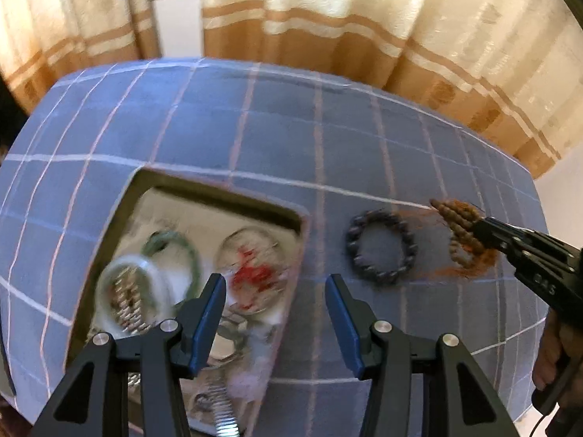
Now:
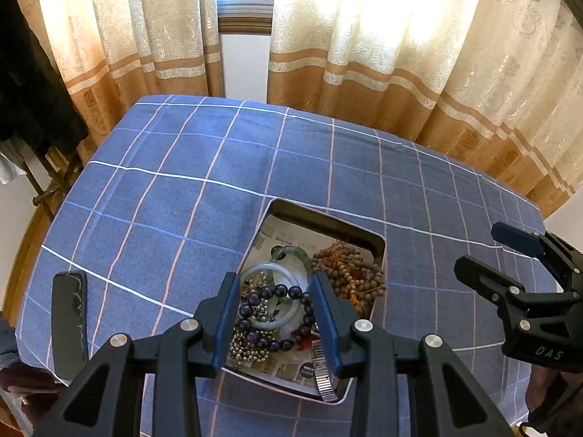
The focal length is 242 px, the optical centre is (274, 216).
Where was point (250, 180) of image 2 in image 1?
[136, 146]
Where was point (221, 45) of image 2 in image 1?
[154, 11]
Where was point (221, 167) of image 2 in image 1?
[108, 137]
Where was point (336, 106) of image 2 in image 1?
[280, 59]
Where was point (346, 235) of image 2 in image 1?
[251, 209]
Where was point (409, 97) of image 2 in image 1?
[370, 46]
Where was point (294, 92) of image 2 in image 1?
[233, 50]
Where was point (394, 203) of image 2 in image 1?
[336, 160]
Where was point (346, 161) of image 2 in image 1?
[267, 108]
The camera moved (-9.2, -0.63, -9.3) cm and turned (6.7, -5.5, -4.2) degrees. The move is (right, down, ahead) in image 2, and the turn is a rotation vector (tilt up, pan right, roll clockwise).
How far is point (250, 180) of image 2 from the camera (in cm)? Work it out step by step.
Same point in image 1: (136, 146)
Lens distortion: too large to triangulate
Depth by eye ≈ 34.8 cm
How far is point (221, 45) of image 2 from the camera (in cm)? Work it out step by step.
Same point in image 1: (154, 11)
Lens distortion: too large to triangulate
Depth by eye ≈ 66.4 cm
